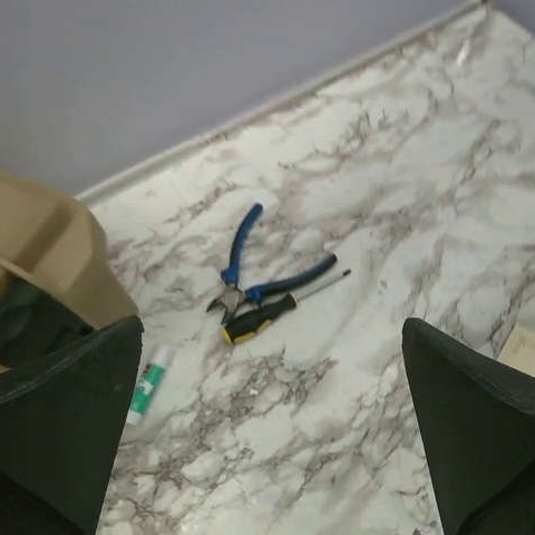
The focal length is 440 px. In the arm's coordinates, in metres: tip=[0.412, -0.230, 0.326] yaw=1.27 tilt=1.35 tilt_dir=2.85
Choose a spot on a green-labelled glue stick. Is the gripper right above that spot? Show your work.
Green-labelled glue stick: at (159, 361)
Going straight down, the gripper lands at: (291, 440)
Error right in the image ≈ -0.134 m
Error up in the image ≈ 0.073 m
Image right, in the arm's axes = (cos(yaw), sin(yaw)) = (cos(1.27), sin(1.27)) = (0.296, 0.955)
Image up, in the arm's axes = (-sin(yaw), cos(yaw)) = (-0.955, 0.296)
Move = error right * image right + error up * image up = -0.134 * (0.296, 0.955) + 0.073 * (-0.955, 0.296) = (-0.109, -0.106) m
Target = tip + move = (0.412, -0.230) + (-0.109, -0.106) = (0.303, -0.336) m
Distance to move = sqrt((-0.109)^2 + (-0.106)^2) = 0.152 m
Lined up (within 0.02 m)? 0.152 >= 0.02, so no
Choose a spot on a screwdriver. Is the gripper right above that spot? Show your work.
Screwdriver: at (249, 323)
Going straight down, the gripper lands at: (291, 440)
Error right in the image ≈ -0.044 m
Error up in the image ≈ 0.110 m
Image right, in the arm's axes = (cos(yaw), sin(yaw)) = (cos(1.27), sin(1.27)) = (0.296, 0.955)
Image up, in the arm's axes = (-sin(yaw), cos(yaw)) = (-0.955, 0.296)
Move = error right * image right + error up * image up = -0.044 * (0.296, 0.955) + 0.110 * (-0.955, 0.296) = (-0.118, -0.009) m
Target = tip + move = (0.412, -0.230) + (-0.118, -0.009) = (0.294, -0.239) m
Distance to move = sqrt((-0.118)^2 + (-0.009)^2) = 0.118 m
Lined up (within 0.02 m)? 0.118 >= 0.02, so no
